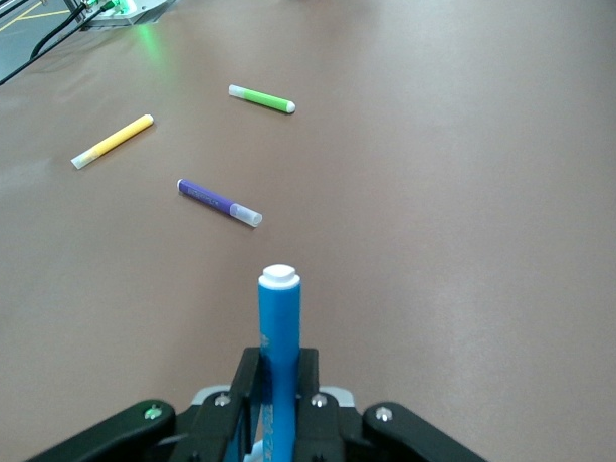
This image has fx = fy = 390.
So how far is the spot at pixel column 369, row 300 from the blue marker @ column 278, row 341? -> 20.0 cm
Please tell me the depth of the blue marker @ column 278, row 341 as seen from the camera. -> 14.4 cm
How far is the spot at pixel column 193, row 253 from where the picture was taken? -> 40.8 cm
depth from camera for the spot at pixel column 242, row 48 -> 72.1 cm
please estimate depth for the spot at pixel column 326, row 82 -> 58.2 cm
